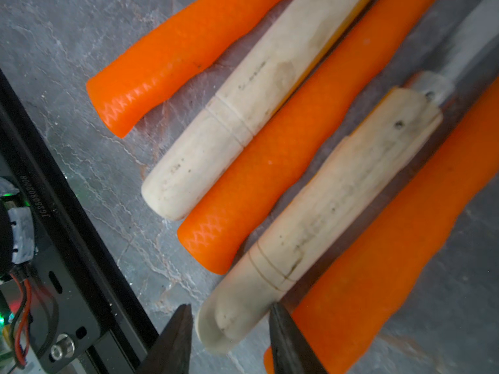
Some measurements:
Which way could the orange-handled sickle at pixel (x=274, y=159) slide in the image and risk hitting the wooden handle at pixel (x=368, y=158), left or right?
1) left
2) right
Answer: 2)
Would sliding the orange-handled sickle a little leftward in the image bring it nearer to the wooden handle at pixel (x=368, y=158)?
1) yes
2) no
Answer: 2)
If a gradient fades the image to black at its top edge, which of the orange handle at pixel (x=179, y=49) or the orange-handled sickle would be dimmed more?
1) the orange-handled sickle
2) the orange handle
Answer: 2)
